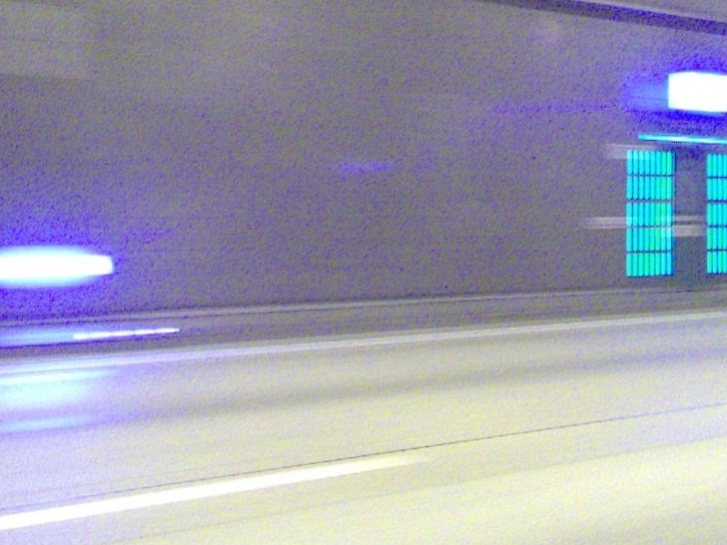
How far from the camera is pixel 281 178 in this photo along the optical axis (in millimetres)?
11154

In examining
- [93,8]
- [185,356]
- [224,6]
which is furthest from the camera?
[224,6]

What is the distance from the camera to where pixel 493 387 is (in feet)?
24.6

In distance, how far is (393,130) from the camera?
39.6ft

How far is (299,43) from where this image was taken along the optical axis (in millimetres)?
11208

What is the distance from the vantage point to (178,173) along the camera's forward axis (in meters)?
10.4

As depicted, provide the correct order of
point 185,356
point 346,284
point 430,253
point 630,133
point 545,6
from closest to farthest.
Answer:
point 185,356 → point 346,284 → point 430,253 → point 545,6 → point 630,133

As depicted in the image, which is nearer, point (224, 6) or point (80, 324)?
point (80, 324)

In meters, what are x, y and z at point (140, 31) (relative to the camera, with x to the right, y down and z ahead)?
(-2.35, -2.43, 10.01)

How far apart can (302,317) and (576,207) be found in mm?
5418

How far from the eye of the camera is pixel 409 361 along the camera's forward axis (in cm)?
850

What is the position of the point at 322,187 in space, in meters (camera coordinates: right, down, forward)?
(-0.50, -0.96, 11.49)

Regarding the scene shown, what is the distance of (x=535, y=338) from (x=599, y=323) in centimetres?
151

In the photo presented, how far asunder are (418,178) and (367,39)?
70.7 inches

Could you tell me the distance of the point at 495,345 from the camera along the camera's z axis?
31.0 ft

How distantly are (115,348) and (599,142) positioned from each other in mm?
8179

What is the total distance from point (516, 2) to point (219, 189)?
5091 mm

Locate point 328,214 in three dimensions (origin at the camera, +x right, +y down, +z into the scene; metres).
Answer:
(-0.44, -0.67, 11.55)

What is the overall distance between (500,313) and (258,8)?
14.5ft

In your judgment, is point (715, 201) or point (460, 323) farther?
point (715, 201)

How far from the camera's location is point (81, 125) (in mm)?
9731

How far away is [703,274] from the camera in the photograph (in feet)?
52.1

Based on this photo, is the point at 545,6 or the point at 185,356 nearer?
the point at 185,356
